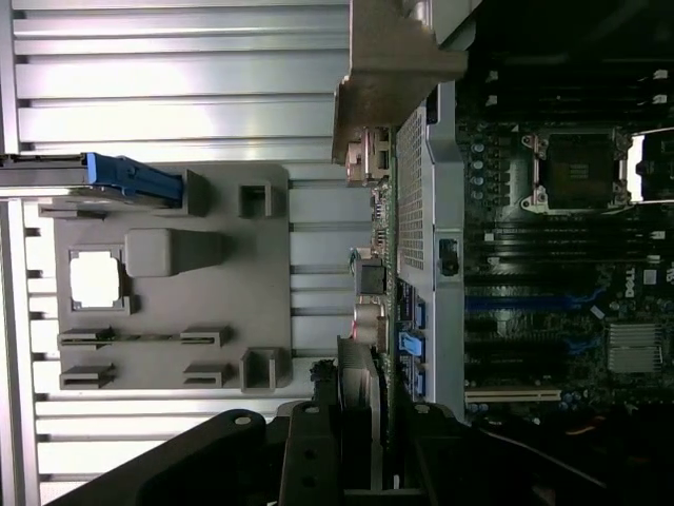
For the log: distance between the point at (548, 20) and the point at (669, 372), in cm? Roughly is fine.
33 cm
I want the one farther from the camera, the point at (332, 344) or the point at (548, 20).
the point at (332, 344)
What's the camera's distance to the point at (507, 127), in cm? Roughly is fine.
36 cm
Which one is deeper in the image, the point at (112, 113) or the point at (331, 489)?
the point at (112, 113)
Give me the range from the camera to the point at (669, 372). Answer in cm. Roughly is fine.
38 cm
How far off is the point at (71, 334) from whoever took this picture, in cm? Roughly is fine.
36 cm
